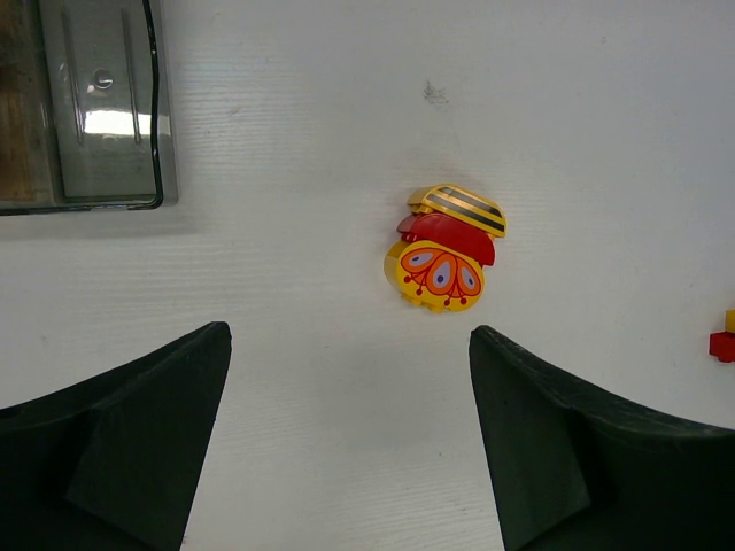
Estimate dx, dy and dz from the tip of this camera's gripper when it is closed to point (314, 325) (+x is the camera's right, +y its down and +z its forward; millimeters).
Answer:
(-28, 13, 161)

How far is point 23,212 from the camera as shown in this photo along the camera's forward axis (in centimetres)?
26.3

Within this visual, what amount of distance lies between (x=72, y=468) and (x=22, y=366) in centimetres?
26.4

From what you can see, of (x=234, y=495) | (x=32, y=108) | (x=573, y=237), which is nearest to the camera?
(x=32, y=108)

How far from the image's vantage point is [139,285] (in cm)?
28.4

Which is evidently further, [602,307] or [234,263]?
[602,307]

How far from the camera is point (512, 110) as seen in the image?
32.1cm

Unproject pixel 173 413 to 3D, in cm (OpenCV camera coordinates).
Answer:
(-4.5, 3.1, 10.7)

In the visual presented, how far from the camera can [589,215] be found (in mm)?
345

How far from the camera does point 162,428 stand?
101 millimetres

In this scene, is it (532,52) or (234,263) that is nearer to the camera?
(234,263)

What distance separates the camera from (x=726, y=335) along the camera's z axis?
1.235 ft

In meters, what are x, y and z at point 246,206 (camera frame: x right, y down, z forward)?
(-0.076, -0.050, 0.291)

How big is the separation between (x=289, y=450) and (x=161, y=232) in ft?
0.57

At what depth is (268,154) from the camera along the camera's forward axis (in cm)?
29.0

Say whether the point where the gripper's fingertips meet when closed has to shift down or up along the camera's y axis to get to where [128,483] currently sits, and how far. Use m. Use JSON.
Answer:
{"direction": "down", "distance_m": 0.022}

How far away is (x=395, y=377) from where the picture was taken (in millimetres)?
328

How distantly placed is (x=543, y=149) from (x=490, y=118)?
0.05m

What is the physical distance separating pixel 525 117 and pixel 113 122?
275 millimetres

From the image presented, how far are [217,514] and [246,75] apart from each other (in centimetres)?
29.8

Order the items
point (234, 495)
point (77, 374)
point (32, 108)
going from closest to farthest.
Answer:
point (32, 108) < point (77, 374) < point (234, 495)

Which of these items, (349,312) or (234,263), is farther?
(349,312)

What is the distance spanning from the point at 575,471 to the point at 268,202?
25.5cm

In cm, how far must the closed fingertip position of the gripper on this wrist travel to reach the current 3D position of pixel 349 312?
16.5

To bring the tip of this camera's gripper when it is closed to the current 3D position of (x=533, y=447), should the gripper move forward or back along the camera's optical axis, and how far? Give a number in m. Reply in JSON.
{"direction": "back", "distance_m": 0.058}

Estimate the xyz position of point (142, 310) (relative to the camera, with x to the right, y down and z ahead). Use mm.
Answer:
(-141, 18, 286)

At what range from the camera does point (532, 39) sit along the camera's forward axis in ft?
1.04
